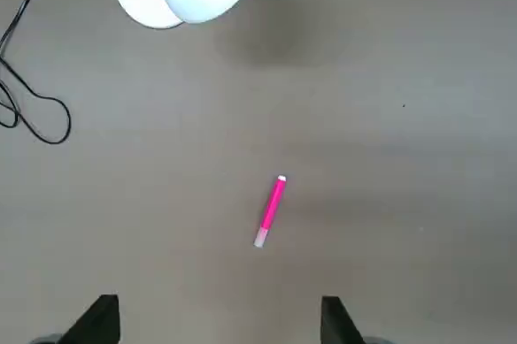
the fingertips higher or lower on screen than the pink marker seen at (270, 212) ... lower
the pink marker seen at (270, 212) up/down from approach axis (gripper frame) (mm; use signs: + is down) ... 45
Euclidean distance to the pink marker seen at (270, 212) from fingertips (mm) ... 444
